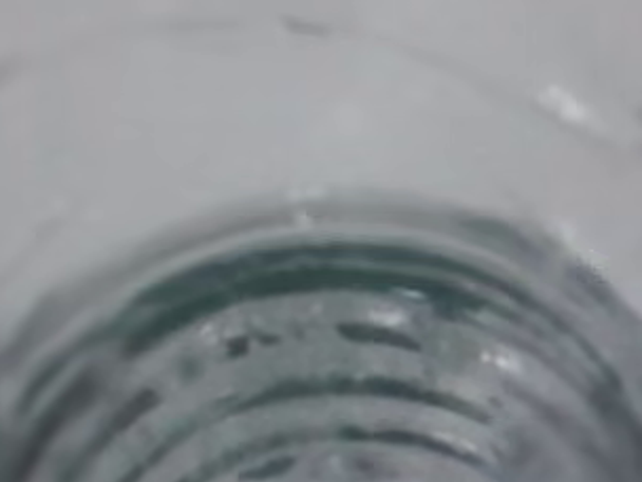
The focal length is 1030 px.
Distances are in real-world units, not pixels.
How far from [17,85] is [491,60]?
0.130 meters

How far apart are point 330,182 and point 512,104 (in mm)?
53

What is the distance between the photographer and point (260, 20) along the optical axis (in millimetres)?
303

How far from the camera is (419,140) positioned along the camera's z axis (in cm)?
25.6

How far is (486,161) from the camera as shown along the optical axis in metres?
0.246

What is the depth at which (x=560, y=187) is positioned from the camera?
0.777 feet

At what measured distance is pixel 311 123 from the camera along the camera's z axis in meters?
0.266

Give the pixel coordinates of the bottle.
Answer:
(313, 379)

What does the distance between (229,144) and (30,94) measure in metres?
0.063

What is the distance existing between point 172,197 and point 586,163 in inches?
3.89

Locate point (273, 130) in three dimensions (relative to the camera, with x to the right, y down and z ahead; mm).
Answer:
(-12, -28, 266)

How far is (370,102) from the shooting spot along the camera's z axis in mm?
270

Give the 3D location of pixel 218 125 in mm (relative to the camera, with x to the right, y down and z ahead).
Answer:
(-26, -30, 270)

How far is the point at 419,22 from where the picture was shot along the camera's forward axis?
294 millimetres

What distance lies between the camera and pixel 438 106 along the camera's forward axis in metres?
0.265
